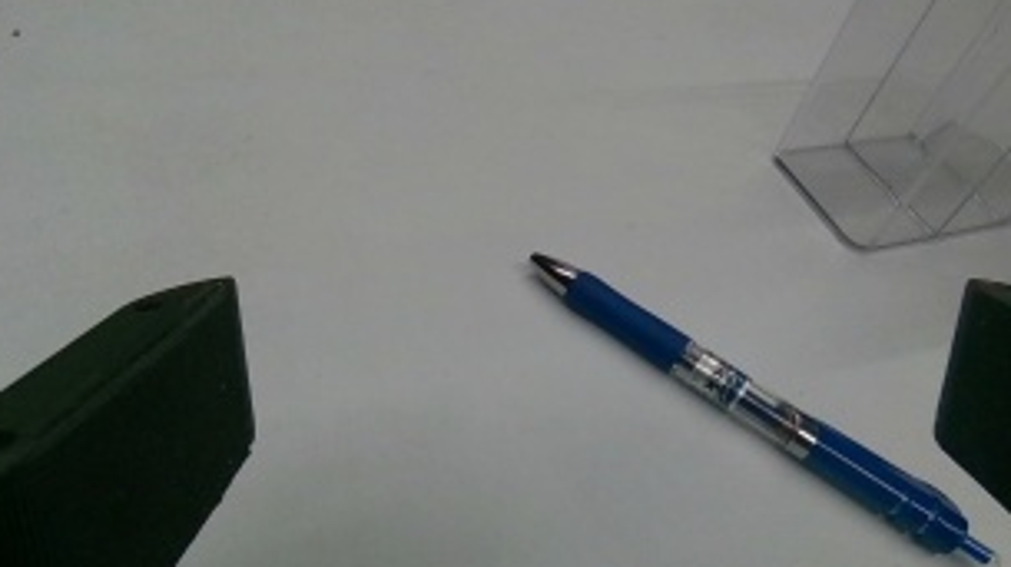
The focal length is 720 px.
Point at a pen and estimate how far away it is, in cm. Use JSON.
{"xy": [890, 492], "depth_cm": 19.1}
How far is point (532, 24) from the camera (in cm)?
32.6
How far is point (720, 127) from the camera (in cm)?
30.4
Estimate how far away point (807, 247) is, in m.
0.265
